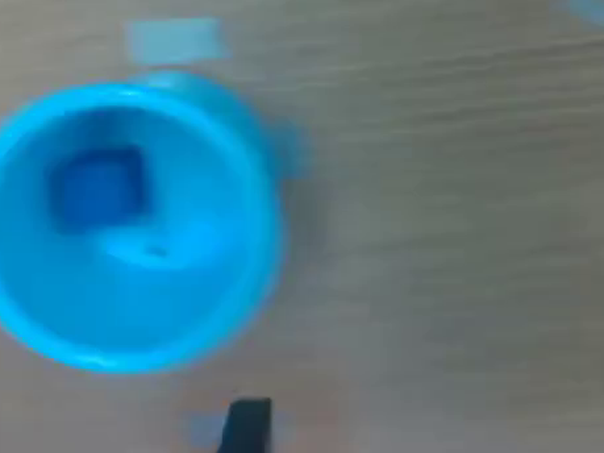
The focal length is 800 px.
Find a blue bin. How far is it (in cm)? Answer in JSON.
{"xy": [120, 221], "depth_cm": 32.1}
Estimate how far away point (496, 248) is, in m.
0.339
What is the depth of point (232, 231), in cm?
33.0
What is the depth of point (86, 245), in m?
0.326
